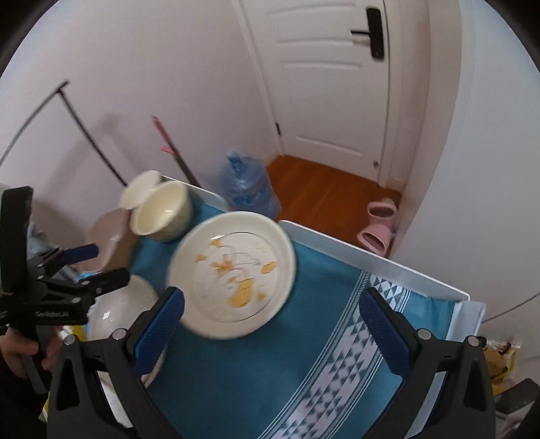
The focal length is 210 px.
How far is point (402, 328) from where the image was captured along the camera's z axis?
2.55 inches

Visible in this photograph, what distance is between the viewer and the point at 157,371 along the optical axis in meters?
0.213

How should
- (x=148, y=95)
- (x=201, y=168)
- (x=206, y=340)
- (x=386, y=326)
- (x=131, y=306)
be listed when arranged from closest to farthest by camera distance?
(x=386, y=326) → (x=206, y=340) → (x=131, y=306) → (x=148, y=95) → (x=201, y=168)

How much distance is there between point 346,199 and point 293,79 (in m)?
0.794

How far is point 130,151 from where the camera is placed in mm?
701

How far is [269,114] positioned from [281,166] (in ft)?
1.287

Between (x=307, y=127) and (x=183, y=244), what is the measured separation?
4.029 feet

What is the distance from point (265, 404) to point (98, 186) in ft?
3.054

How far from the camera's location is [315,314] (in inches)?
8.59

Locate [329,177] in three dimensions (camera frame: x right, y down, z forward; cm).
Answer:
(39.2, -34.1, 131.3)

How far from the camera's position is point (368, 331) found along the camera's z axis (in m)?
0.191

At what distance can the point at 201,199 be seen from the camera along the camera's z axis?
1.152 feet

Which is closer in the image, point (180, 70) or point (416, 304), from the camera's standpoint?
point (416, 304)

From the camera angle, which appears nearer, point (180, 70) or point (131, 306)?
point (131, 306)

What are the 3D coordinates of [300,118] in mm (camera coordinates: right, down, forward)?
(192, -713, 1206)

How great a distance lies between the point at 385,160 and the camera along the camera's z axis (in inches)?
42.06

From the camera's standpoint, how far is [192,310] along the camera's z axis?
0.793 ft
